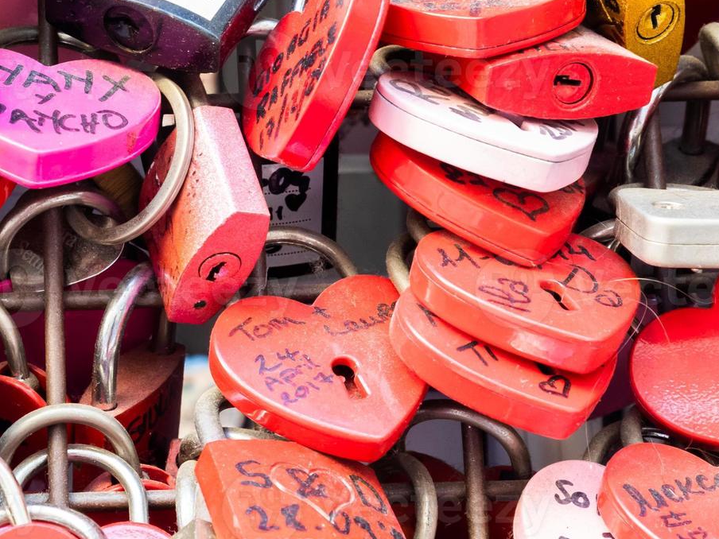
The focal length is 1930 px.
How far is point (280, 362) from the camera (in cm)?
35.7
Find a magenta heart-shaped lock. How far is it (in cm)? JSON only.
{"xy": [57, 118], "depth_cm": 35.6}
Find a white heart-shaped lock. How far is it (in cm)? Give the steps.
Position in the image: (482, 134)
Edges: (373, 102), (584, 164)
Size in the image = √((584 - 373)² + (164 - 102)²) = 220 px
Actual size ≈ 4.0 cm
Distance = focal length · actual size / size in the image = 1930 · 4.0 / 220 = 35.1 cm
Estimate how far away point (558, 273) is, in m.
0.356
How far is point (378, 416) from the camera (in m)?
0.350
